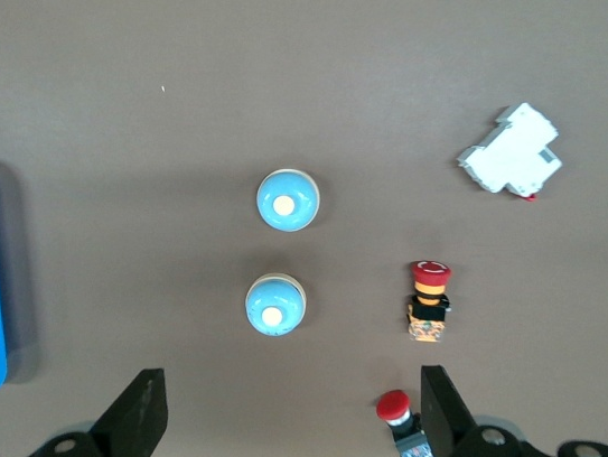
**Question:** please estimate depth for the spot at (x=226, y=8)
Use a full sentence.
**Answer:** Looking through the camera, the spot at (x=226, y=8) is about 414 mm away.

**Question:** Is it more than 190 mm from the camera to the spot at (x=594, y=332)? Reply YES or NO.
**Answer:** YES

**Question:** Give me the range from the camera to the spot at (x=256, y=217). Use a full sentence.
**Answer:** In camera coordinates, the spot at (x=256, y=217) has a depth of 456 mm.

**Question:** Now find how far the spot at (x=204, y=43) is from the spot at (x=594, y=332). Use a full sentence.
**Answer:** The distance of the spot at (x=594, y=332) from the spot at (x=204, y=43) is about 497 mm.

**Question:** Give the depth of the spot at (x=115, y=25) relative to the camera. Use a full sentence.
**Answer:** From the viewpoint of this photo, the spot at (x=115, y=25) is 429 mm away.

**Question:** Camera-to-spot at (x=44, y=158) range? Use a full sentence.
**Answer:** The spot at (x=44, y=158) appears at a camera distance of 466 mm.

